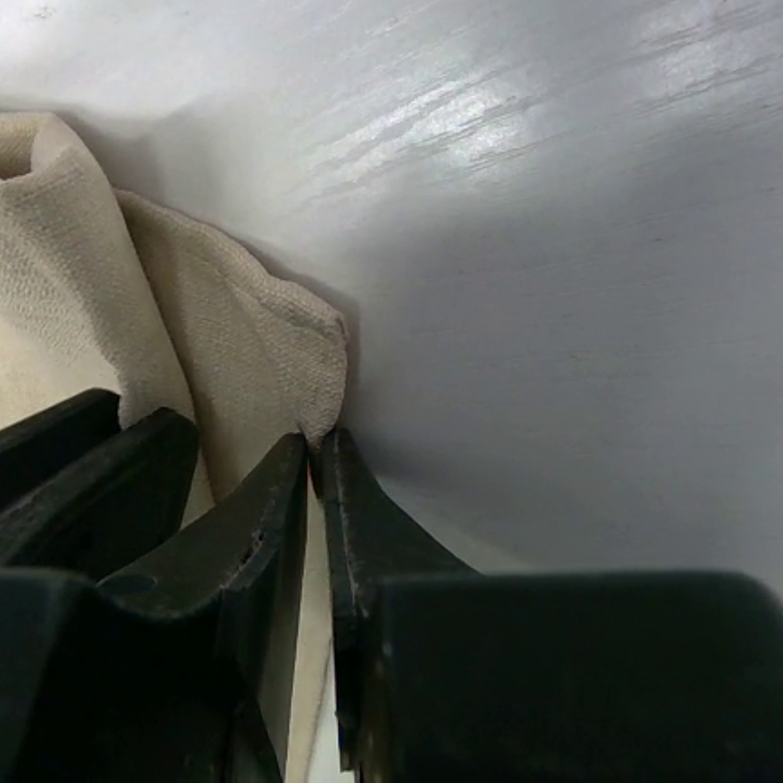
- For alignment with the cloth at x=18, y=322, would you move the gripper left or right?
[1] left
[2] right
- [1] left
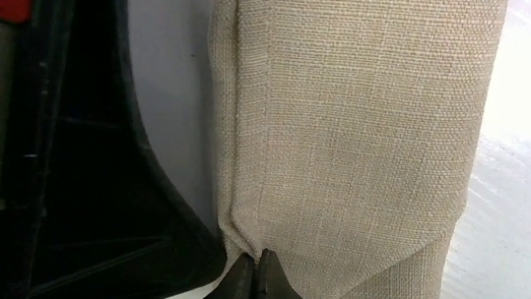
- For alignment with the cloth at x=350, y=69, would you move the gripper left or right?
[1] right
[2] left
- [1] right
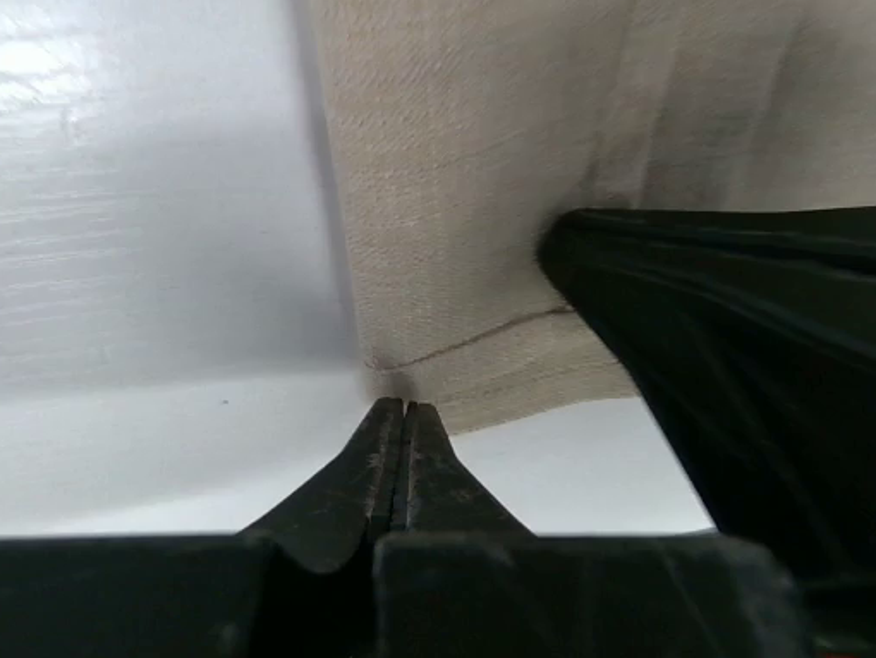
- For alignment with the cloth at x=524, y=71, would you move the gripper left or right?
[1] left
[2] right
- [2] right
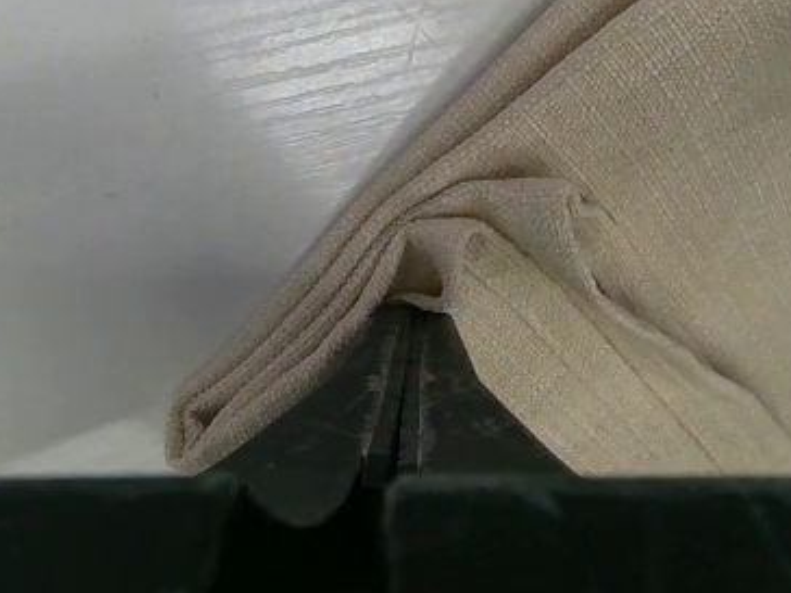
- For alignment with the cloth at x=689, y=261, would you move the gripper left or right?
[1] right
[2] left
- [1] right
